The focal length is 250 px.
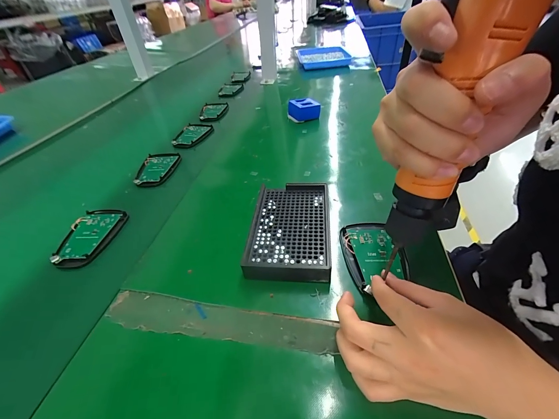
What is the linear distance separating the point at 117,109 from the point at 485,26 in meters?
0.79

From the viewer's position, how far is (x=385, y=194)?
34.8cm

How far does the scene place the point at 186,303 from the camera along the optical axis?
0.26 metres

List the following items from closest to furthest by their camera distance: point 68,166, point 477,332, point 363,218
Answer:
point 477,332 < point 363,218 < point 68,166

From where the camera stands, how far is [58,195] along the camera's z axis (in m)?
0.57

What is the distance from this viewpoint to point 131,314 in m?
0.25

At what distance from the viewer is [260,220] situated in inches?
12.38

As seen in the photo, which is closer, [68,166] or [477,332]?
[477,332]

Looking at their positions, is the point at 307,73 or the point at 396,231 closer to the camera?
the point at 396,231

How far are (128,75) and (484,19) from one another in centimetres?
124.2

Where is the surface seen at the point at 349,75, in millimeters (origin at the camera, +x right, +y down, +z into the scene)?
(208, -397, 757)

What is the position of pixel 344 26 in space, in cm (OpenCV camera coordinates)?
(41.7, -117.4, 163.0)

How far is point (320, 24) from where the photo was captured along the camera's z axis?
5.205ft

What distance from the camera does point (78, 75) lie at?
1004mm

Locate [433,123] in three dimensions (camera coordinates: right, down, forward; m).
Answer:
(0.082, -0.045, 0.135)

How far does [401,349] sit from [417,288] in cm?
5.9

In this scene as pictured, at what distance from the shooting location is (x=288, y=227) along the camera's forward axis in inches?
11.88

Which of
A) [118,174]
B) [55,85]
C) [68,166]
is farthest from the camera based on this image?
[55,85]

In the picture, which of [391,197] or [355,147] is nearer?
[391,197]

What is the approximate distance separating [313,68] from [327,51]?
0.21m

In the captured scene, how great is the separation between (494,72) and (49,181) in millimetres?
737

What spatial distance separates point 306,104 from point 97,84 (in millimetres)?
988

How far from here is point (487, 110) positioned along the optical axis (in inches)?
4.93
